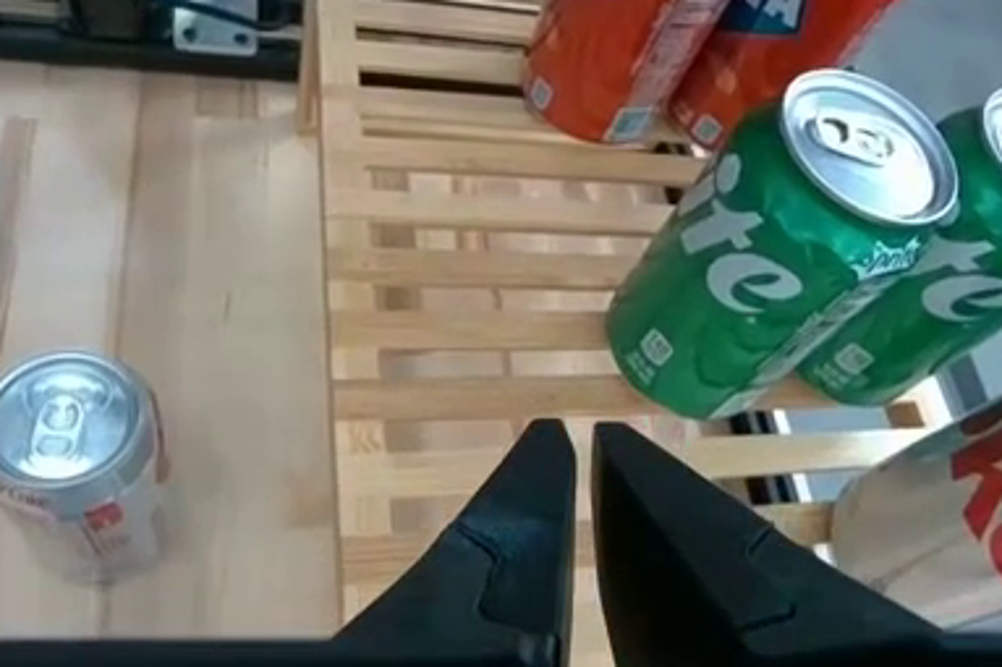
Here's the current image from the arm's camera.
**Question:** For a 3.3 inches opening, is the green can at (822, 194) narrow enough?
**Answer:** Yes

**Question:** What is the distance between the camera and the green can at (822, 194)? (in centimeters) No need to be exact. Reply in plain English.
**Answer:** The green can at (822, 194) lies at roughly 22 centimeters from the camera.

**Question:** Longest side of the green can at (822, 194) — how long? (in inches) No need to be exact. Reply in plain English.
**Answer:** The true length of the green can at (822, 194), not its pixel size, is 5 inches.

